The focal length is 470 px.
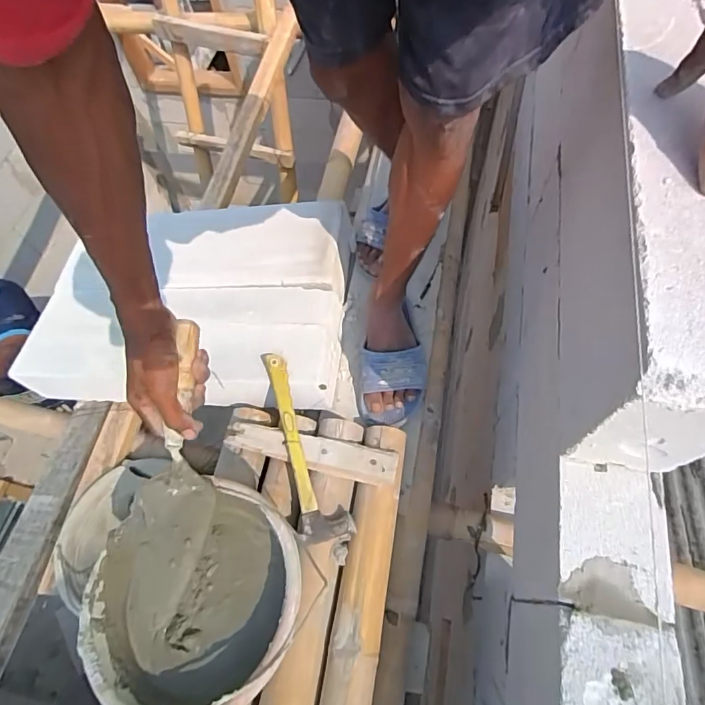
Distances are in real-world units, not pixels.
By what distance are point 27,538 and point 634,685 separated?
86.1 centimetres

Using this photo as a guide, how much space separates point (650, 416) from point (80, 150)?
1.506 feet

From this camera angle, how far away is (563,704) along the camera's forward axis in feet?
1.285

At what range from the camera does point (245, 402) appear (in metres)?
0.835

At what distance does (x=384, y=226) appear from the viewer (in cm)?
90.5

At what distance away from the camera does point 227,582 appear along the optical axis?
0.559 m

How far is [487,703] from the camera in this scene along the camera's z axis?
62.9cm

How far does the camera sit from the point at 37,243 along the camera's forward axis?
206.2 centimetres

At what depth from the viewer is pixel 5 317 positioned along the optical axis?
136.0cm

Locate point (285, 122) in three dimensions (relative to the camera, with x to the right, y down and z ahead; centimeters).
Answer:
(-23.7, -80.9, 165.3)

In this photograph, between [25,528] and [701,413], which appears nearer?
[701,413]

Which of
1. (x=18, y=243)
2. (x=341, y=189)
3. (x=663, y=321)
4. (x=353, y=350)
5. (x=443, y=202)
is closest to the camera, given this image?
(x=663, y=321)

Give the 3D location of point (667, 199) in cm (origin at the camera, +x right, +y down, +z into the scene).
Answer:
(25.2, -12.2, 37.5)

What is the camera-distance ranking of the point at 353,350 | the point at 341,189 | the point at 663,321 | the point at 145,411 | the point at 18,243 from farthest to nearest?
the point at 18,243
the point at 341,189
the point at 353,350
the point at 145,411
the point at 663,321

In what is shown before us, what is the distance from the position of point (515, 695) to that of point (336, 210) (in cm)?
78.5

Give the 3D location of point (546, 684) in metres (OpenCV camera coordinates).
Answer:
(0.177, 0.303, 0.428)

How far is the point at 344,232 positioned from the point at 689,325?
27.50 inches

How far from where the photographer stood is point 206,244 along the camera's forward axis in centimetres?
90.0

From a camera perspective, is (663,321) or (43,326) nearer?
(663,321)

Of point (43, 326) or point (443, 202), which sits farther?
point (43, 326)

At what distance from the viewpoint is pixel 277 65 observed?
54.90 inches

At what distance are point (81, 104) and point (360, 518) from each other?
22.36 inches

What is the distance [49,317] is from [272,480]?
56.1 cm
